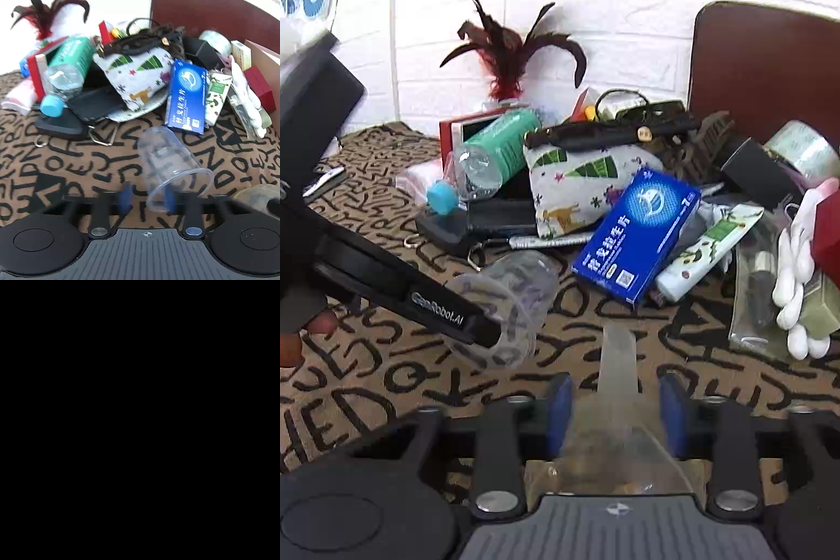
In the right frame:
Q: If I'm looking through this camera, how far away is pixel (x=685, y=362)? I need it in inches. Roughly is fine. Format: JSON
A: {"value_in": 10}
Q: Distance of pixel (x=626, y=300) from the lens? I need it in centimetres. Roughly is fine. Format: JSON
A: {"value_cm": 31}
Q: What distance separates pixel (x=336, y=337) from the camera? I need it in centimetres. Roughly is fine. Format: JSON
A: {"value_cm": 28}
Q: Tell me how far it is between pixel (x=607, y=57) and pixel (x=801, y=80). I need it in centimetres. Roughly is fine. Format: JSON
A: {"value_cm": 27}
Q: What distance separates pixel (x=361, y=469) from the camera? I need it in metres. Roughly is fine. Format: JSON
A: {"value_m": 0.06}
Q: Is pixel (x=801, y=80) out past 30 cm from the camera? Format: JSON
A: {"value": true}
